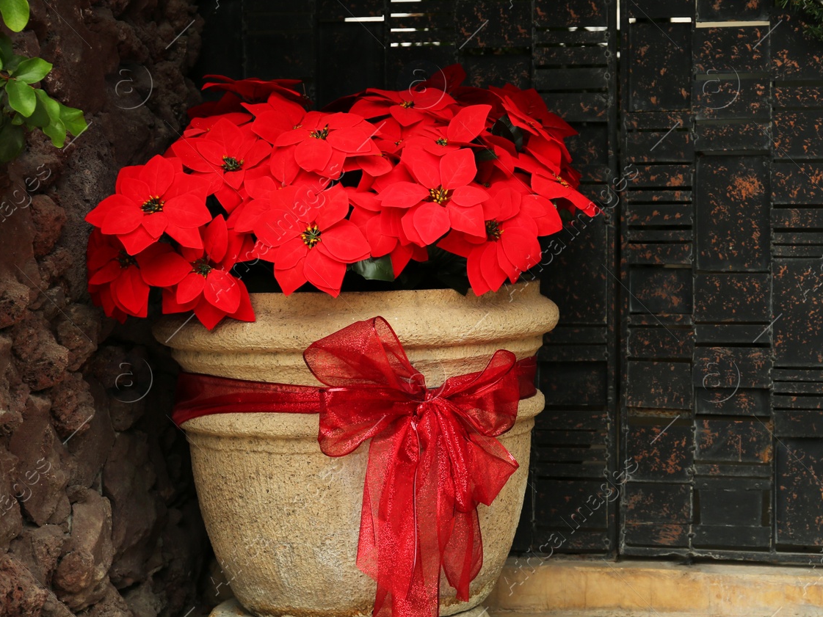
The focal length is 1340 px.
(1) If I'm looking through this camera, how far away is the spot at (633, 476) in feet?
Solution: about 5.6 feet
(2) At what distance from the camera does the red poinsettia flower located at (313, 135) appear in feet?
Solution: about 4.5 feet
(3) Guess how far the pot rim located at (350, 309) is from the lens. Report lengths in feet.
Solution: about 4.4 feet
(4) I'm wondering how far the pot rim located at (350, 309) is from the red poinsettia flower located at (313, 135). Report lengths in feet.
Solution: about 0.6 feet
(5) Give the range difference of the spot at (678, 472) relative to the spot at (227, 480). Report lengths in feet.
Solution: about 1.0 feet
(6) In three-dimensional space, how far apart are the spot at (633, 476) and the spot at (678, 472) in feet?
Solution: about 0.2 feet
